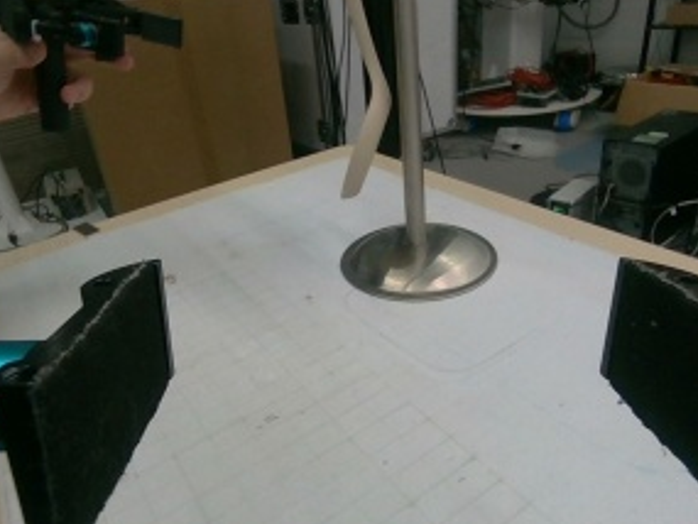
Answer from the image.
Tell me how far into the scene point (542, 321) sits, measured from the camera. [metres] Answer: About 0.411 m.
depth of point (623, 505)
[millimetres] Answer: Its depth is about 273 mm.
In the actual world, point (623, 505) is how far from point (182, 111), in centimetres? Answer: Just about 202.4 cm.
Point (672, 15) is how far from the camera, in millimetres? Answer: It's roughly 3051 mm from the lens.
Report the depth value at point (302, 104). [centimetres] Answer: About 263.4 cm from the camera.
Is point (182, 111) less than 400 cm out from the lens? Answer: yep
